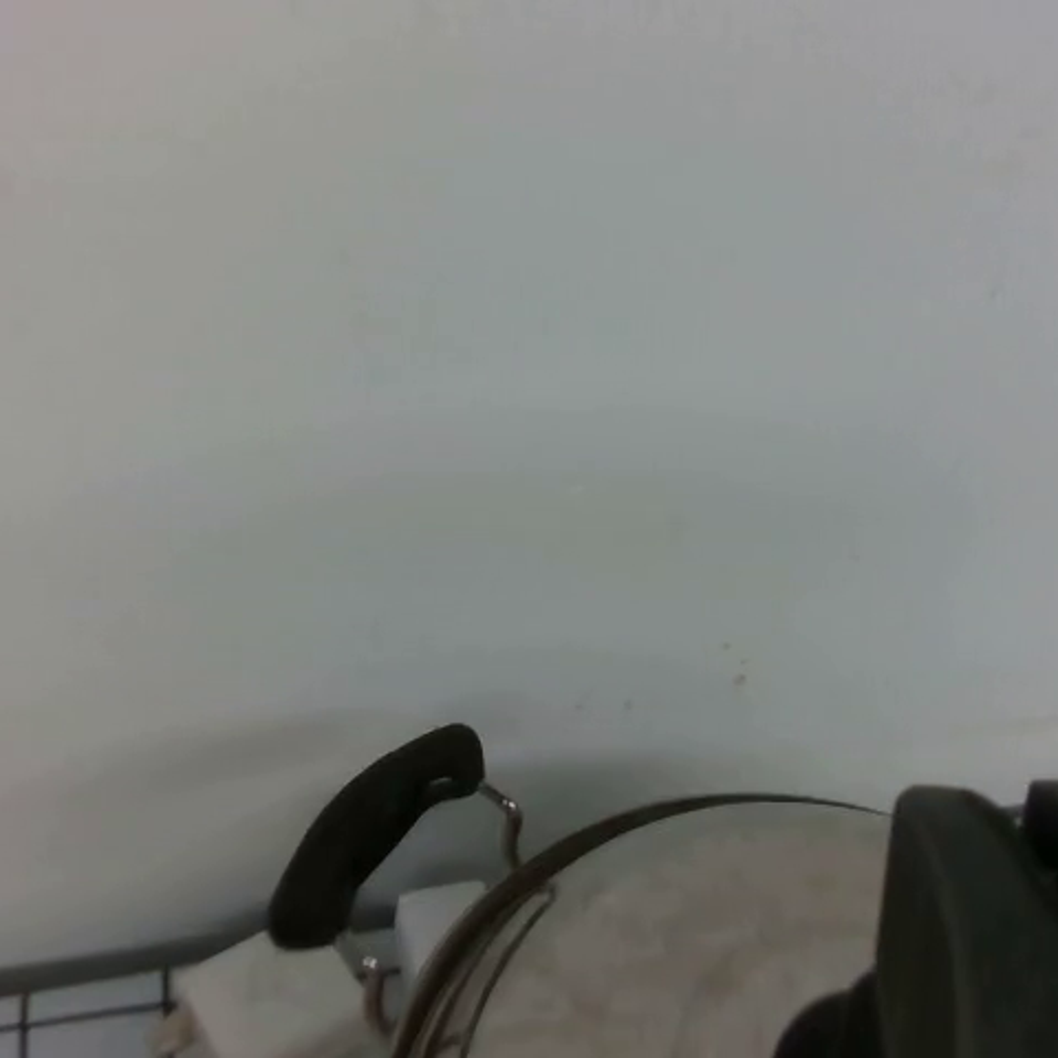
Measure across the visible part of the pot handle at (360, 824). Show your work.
Physical span ≈ 2.3 cm
Opposite edges: (333, 798), (389, 851)
Apparent span = √((389 - 333)² + (851 - 798)²) = 77 px
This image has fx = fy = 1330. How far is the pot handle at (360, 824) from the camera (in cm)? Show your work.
Depth = focal length × physical span / apparent span = 1330 × 2.3 / 77 = 39.7 cm
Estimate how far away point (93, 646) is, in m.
0.408
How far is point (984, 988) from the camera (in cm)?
8.0
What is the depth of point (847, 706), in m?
0.511
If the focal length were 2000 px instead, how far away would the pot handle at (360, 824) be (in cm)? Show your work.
Depth = focal length × physical span / apparent span = 2000 × 2.3 / 77 = 59.7 cm
